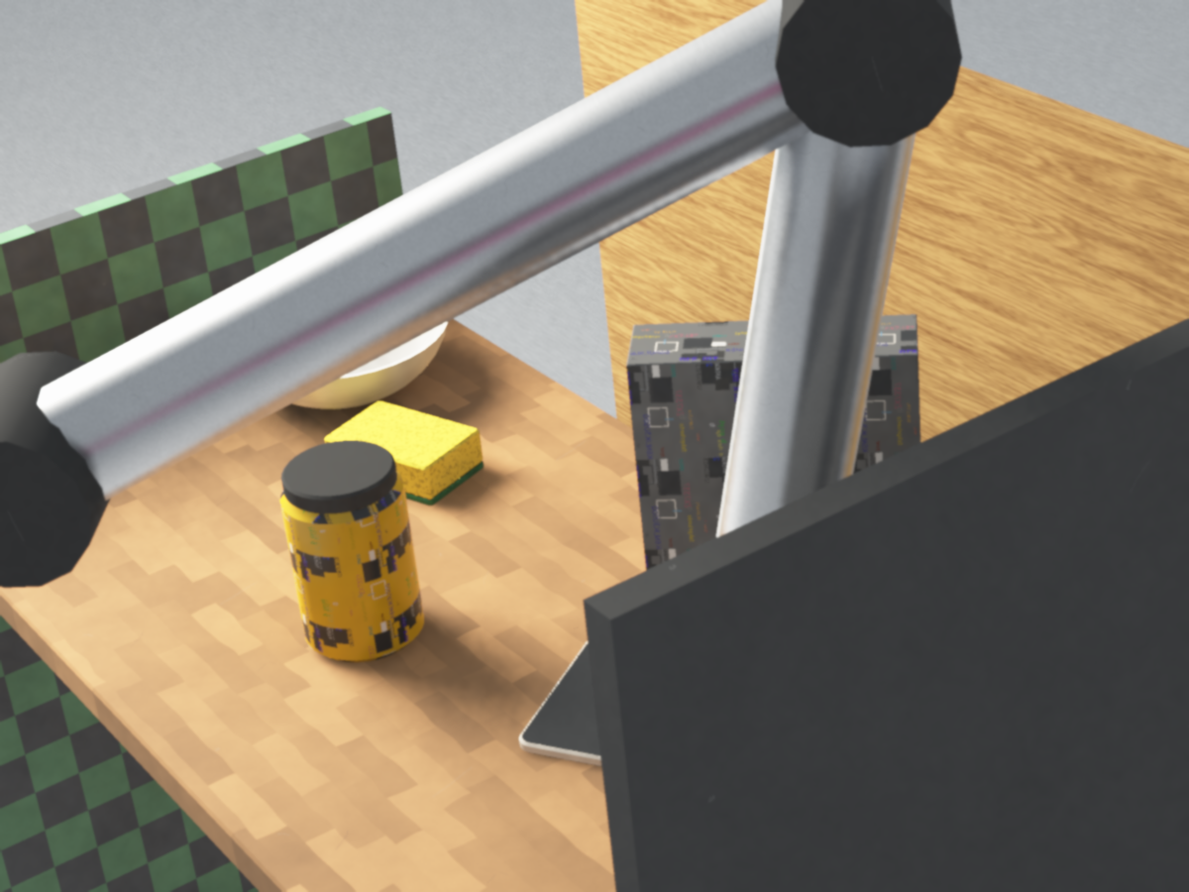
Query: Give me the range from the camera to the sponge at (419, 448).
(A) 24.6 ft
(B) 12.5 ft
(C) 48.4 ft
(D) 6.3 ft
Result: (D)
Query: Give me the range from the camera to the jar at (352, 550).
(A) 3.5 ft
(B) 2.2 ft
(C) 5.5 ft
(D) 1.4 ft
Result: (C)
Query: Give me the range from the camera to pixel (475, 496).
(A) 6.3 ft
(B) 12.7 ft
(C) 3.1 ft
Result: (A)
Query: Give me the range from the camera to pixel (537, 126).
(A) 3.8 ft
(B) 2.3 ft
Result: (A)
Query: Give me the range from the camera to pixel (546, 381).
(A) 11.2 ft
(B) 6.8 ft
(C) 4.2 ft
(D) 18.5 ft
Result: (B)
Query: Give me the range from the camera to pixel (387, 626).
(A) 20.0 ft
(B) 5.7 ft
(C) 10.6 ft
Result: (B)
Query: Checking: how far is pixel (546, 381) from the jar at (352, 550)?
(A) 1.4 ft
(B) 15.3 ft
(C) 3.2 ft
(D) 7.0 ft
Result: (A)
